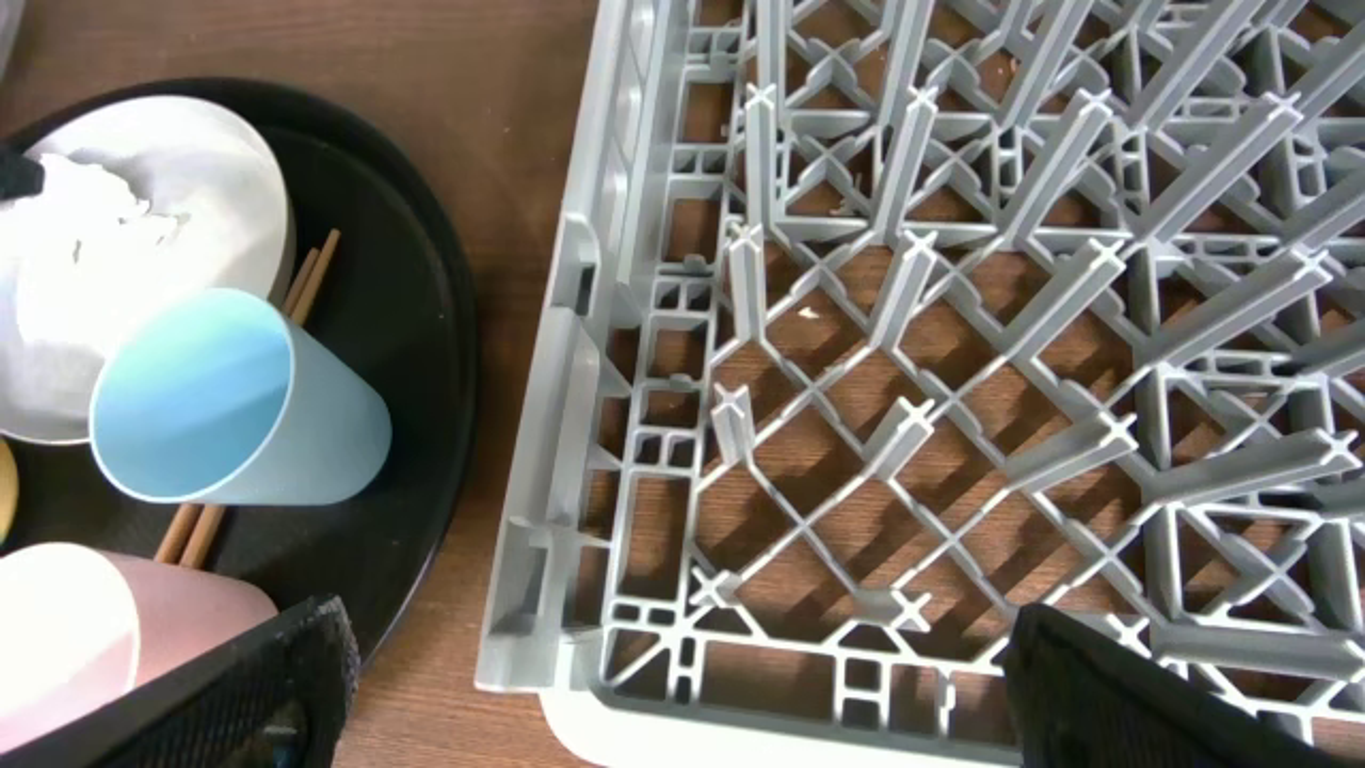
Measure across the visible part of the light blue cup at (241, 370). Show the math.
Physical span ≈ 7.4 cm
Endpoints: (241, 293), (241, 504)
Apparent span = 504 - 293 = 211 px
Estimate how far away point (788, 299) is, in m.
0.291
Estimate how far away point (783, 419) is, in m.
0.279
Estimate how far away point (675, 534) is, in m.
0.284
